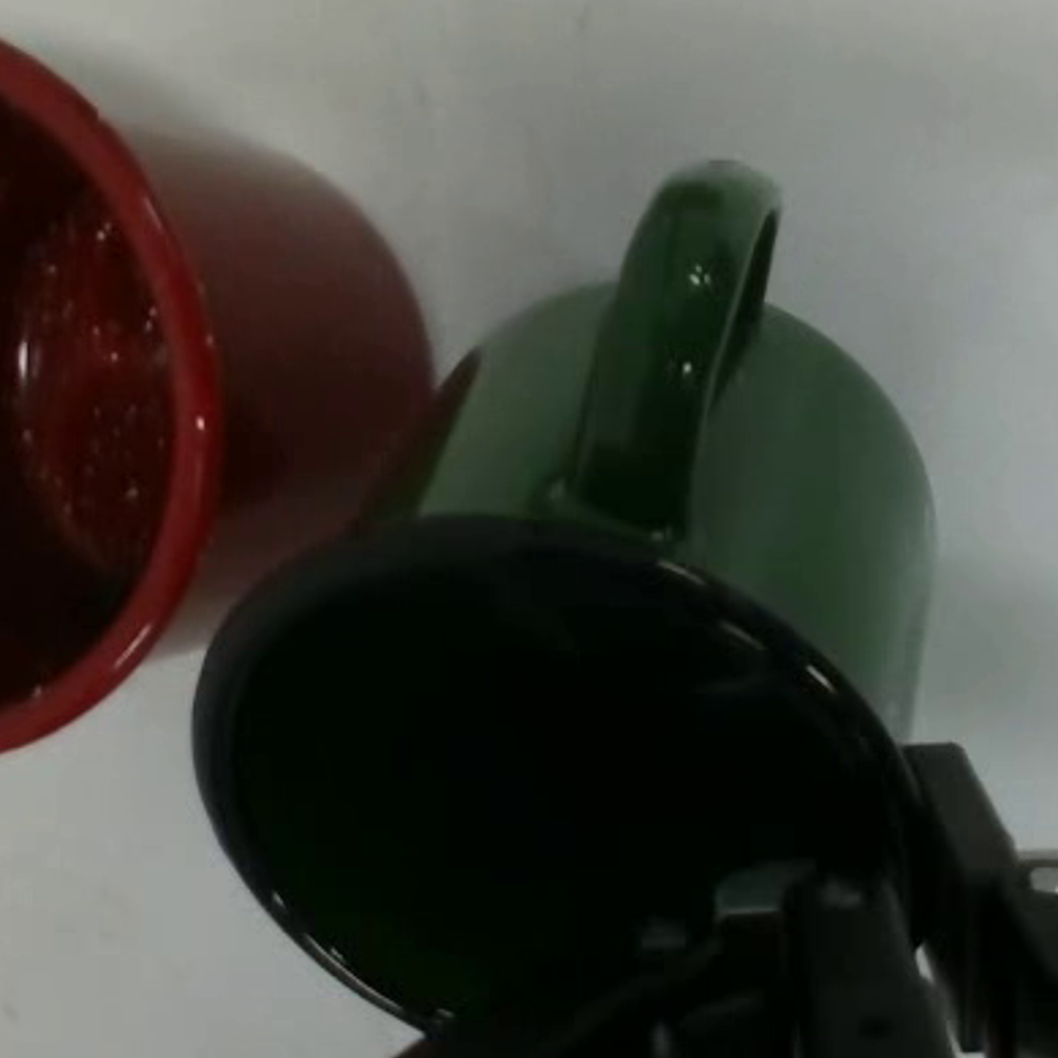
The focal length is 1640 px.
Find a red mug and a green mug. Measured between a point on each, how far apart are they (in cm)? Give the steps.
Red mug: pixel (85, 365), depth: about 29.7 cm
Green mug: pixel (605, 675), depth: about 23.4 cm
Difference across the image: about 10.8 cm
Depth difference = 29.7 - 23.4 = 6.3 cm
Total distance = sqrt(difference across the image^2 + depth difference^2) = sqrt(10.8^2 + 6.3^2) = 12.5 cm
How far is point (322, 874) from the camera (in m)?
0.21
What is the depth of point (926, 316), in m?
0.26
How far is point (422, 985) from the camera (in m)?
0.21
